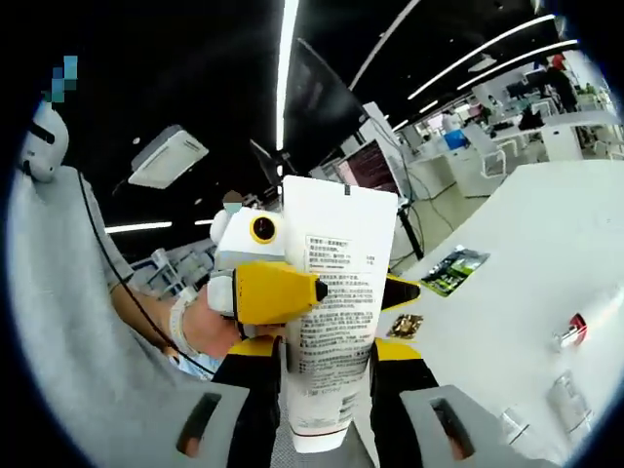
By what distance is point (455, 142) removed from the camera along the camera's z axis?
84.27 inches

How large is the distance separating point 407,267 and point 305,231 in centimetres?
197.5

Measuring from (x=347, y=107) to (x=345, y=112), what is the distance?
0.93 inches

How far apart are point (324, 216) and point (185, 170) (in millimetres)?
3267

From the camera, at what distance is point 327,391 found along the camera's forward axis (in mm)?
88

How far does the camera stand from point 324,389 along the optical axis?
8.8 cm

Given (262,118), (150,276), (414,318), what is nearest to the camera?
(414,318)

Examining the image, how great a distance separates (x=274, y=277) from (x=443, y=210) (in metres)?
3.112

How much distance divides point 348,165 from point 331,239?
0.834 meters

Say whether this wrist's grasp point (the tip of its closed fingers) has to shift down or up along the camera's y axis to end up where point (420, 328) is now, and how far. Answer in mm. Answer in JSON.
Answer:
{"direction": "down", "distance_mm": 99}

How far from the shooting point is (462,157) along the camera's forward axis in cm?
206.3

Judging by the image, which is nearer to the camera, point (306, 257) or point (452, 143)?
point (306, 257)

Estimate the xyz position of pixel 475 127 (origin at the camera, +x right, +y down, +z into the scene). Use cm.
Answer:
(165.7, -129.9, 154.7)

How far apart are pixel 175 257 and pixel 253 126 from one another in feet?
11.750

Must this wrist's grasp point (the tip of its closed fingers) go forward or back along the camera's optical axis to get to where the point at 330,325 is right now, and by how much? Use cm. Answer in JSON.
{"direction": "back", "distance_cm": 4.1}

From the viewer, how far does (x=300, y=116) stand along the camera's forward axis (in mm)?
782

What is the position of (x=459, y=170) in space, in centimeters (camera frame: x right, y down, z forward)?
(183.5, -101.9, 225.0)

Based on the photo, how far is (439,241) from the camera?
1.986 metres

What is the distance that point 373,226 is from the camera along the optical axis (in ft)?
0.287

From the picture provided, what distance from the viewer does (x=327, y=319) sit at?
0.086 m

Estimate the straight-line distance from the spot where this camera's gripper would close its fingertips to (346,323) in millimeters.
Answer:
44

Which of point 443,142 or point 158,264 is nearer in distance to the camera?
point 443,142

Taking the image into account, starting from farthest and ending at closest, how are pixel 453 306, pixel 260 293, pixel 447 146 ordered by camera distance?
pixel 447 146 > pixel 453 306 > pixel 260 293

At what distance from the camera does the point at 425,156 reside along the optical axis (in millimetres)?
2876

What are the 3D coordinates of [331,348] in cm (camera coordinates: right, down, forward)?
(0.3, 4.9, 8.8)

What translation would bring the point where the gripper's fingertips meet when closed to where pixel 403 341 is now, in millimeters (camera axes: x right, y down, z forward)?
(130, 121, 199)

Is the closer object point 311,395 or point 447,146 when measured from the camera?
point 311,395
